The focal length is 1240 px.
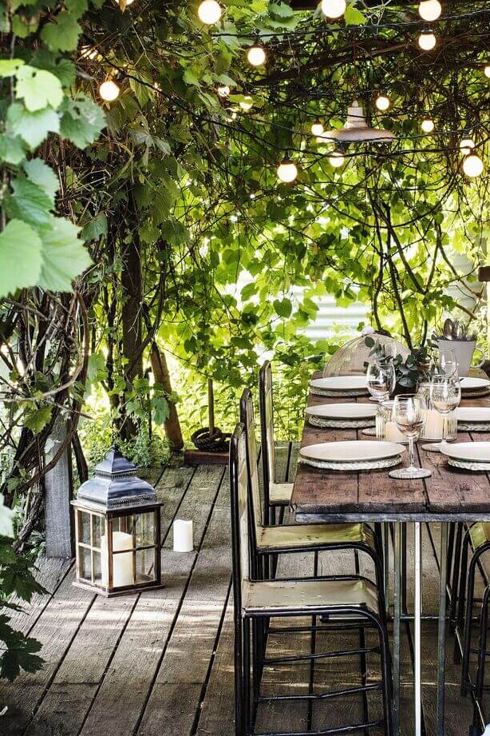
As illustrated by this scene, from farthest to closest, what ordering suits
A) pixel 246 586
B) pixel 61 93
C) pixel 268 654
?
pixel 268 654 > pixel 246 586 > pixel 61 93

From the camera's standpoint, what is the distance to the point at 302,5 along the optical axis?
6.66 m

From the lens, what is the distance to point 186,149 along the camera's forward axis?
4909mm

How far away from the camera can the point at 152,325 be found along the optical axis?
19.0 feet

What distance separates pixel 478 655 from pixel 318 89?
138 inches

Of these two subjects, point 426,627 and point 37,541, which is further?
point 37,541

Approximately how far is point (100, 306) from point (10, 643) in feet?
6.35

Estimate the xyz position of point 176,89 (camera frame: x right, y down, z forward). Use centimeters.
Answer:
(-23, -95, 422)

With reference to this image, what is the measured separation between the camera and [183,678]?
4059 mm

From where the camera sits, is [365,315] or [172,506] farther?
[365,315]

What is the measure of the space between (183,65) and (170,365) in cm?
438

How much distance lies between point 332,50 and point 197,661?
3654 mm

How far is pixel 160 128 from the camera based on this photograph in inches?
170

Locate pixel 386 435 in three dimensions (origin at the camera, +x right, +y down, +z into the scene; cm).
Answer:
(46, 22, 407)

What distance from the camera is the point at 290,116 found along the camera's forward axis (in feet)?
22.7

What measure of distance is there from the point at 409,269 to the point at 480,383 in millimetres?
2478

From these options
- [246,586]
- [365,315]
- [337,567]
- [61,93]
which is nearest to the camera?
[61,93]

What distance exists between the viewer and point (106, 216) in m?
4.14

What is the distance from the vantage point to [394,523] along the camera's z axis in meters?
3.66

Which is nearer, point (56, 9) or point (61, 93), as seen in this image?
point (61, 93)

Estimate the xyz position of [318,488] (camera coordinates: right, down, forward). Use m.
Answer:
(0.20, 0.33, 3.47)

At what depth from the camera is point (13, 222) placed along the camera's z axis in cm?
180

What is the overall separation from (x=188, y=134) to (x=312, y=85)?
2282mm
